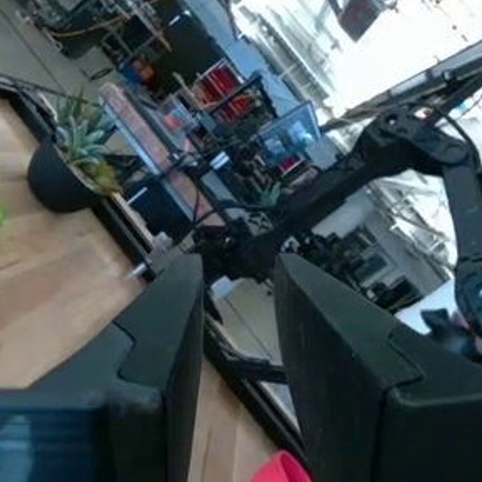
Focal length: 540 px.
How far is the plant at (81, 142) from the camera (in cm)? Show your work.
Physical size ≈ 6.3 cm
Edges: (58, 145), (109, 139)
Size in pixels = √((109 − 58)² + (145 − 139)²) = 51 px
Distance from the camera = focal length × physical size / size in pixels = 540 × 6.3 / 51 = 66.7 cm
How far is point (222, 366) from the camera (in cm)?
77.8
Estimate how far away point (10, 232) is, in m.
0.530
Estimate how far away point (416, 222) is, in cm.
425.5
